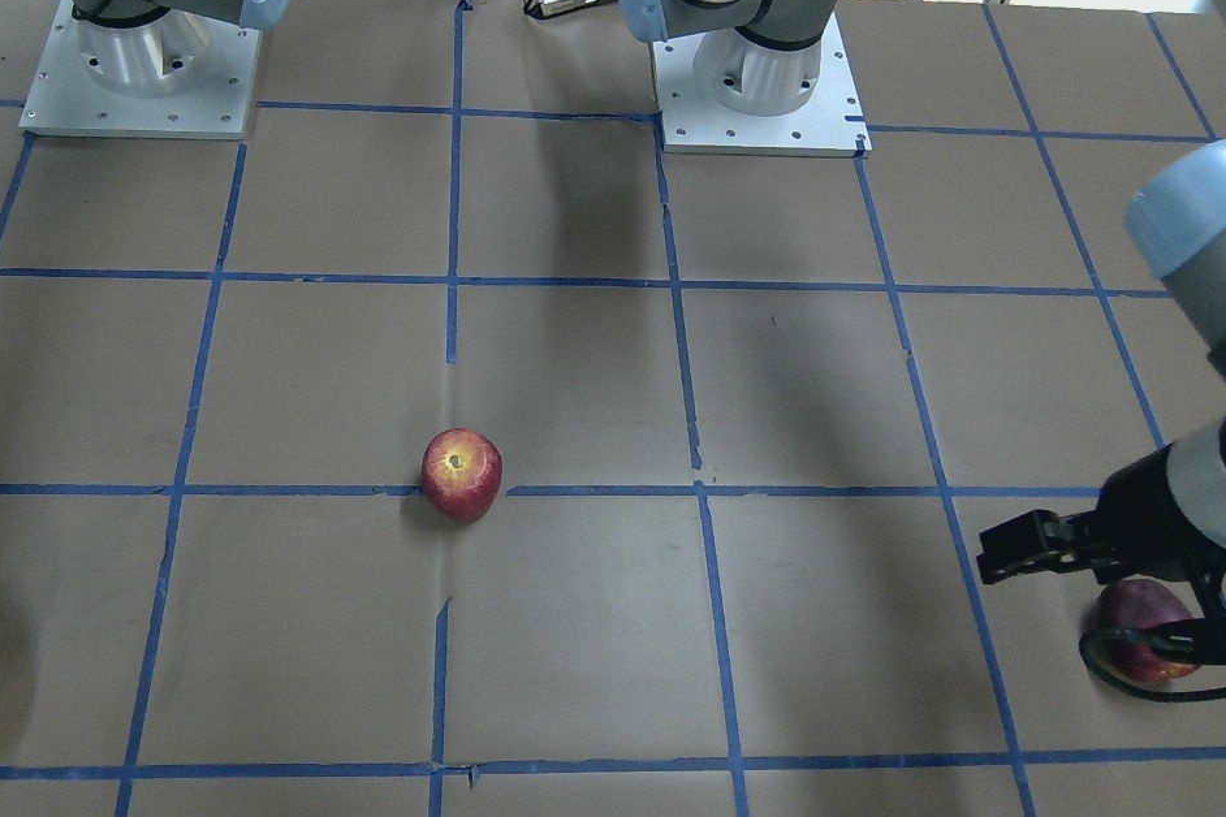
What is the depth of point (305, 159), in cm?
104.1
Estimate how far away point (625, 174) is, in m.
1.052
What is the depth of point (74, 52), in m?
1.085
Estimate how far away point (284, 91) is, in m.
1.096
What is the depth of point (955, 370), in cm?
94.1
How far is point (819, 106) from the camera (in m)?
1.101
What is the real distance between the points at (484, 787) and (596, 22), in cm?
90.2
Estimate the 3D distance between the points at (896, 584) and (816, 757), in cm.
17.7
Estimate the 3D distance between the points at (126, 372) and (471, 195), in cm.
41.1
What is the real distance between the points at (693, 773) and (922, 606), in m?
0.262
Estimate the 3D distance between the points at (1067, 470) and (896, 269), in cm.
26.6
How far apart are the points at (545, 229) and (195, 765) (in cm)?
62.1
